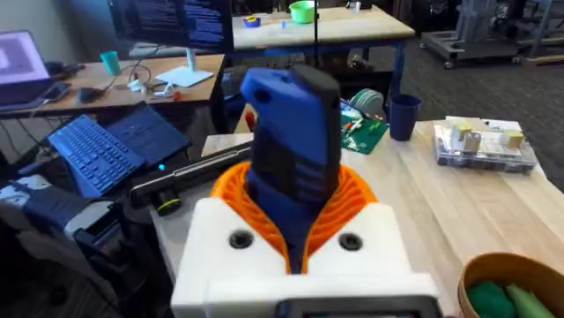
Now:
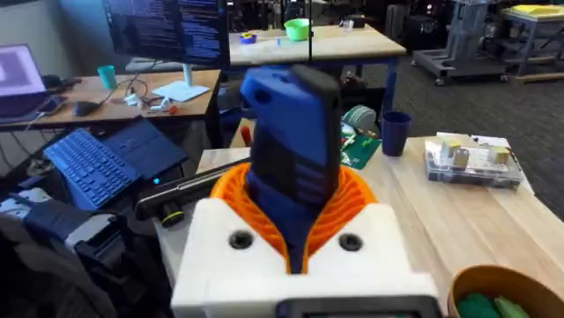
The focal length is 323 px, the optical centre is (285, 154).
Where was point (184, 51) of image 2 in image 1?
[187, 35]
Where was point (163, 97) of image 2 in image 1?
[166, 83]
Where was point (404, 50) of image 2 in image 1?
[412, 32]
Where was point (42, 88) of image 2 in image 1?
[46, 75]
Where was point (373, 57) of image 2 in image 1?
[380, 40]
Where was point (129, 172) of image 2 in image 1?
[133, 159]
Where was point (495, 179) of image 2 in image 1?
[508, 164]
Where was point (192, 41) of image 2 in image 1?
[195, 24]
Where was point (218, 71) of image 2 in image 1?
[221, 56]
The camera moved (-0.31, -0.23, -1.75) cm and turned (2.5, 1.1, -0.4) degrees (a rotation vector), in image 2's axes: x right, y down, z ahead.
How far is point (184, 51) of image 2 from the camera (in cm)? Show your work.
Match in image 1: (187, 35)
Lens distortion: small
Corrected for the turn = (187, 35) rotated by (-2.5, -1.1, 0.4) degrees = (182, 49)
Parallax in x = 182 - 184 = -2 px, too small to triangulate
Estimated depth ≈ 143.0 cm
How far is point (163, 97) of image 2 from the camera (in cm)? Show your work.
Match in image 1: (166, 83)
Lens distortion: small
Corrected for the turn = (166, 83) rotated by (-2.5, -1.1, 0.4) degrees = (160, 96)
Parallax in x = 160 - 163 = -3 px, too small to triangulate
Estimated depth ≈ 152.0 cm
